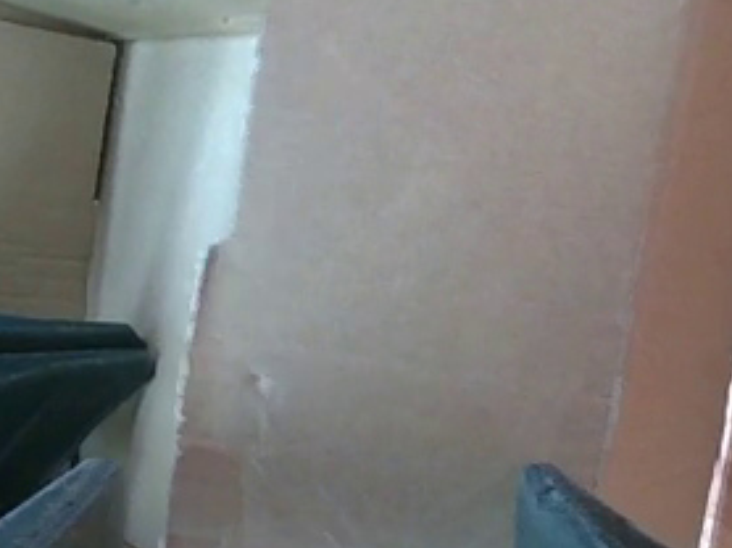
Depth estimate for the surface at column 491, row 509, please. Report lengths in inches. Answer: Approx. 6 in.
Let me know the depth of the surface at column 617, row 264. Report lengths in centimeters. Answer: Approx. 16 cm.
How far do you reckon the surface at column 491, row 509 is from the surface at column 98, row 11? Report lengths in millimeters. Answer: Approx. 244 mm.
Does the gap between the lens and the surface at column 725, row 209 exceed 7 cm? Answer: Yep.
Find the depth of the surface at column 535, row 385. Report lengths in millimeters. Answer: Approx. 158 mm.
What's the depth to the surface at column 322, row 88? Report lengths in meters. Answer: Approx. 0.16 m.
